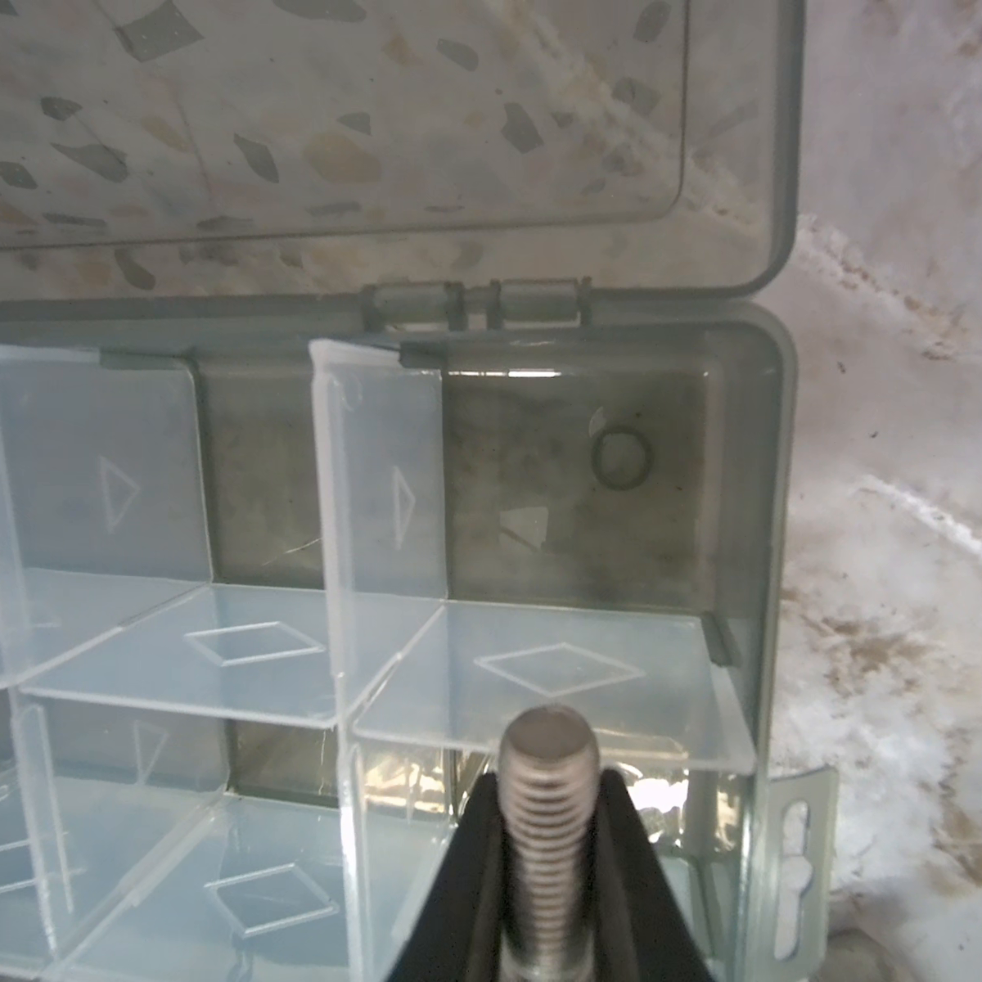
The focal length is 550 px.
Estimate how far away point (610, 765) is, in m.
0.101
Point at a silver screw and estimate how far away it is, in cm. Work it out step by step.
Pixel: (547, 768)
Opposite edges: (508, 843), (590, 843)
Size in pixels = 590 - 508 = 82 px
Real size: about 1.1 cm
Depth = focal length * real size / size in pixels = 550 * 1.1 / 82 = 7.4 cm
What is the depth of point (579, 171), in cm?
13.1
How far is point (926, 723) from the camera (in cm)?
13.9
